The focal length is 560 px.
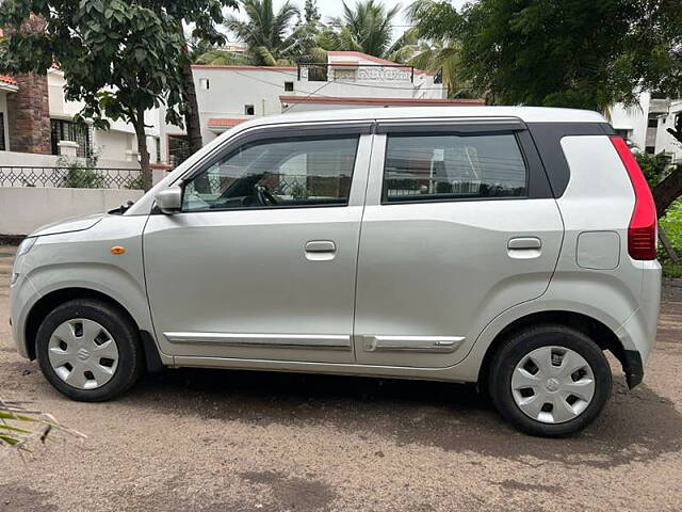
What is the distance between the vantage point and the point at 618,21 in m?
7.50

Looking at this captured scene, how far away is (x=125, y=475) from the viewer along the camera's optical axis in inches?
118

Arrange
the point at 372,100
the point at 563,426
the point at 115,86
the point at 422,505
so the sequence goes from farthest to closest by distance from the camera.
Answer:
1. the point at 372,100
2. the point at 115,86
3. the point at 563,426
4. the point at 422,505

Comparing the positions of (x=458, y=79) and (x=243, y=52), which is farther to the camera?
(x=243, y=52)

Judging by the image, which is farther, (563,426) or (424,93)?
(424,93)

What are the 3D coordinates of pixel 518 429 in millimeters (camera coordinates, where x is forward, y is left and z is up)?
(3502, -1107, -1081)

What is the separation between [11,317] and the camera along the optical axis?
12.7 feet

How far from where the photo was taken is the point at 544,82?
8.52m

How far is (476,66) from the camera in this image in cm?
927

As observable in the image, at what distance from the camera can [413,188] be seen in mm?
3453

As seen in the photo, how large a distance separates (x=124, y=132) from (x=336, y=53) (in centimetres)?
1164

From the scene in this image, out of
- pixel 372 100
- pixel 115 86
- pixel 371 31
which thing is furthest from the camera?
pixel 371 31

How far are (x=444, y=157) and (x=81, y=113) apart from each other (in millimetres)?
8705

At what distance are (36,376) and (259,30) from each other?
102ft

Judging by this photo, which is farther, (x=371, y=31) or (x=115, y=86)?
(x=371, y=31)

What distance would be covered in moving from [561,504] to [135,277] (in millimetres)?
2783

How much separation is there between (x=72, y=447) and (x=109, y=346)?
0.69 metres

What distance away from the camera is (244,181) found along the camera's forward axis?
3.67 m

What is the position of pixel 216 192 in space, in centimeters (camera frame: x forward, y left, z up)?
(365, 81, 41)

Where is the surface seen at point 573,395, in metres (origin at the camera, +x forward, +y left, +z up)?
(3.35, -1.39, -0.83)

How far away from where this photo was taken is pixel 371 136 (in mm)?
3521

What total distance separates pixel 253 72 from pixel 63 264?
16.9m

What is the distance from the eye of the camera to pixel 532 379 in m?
3.37
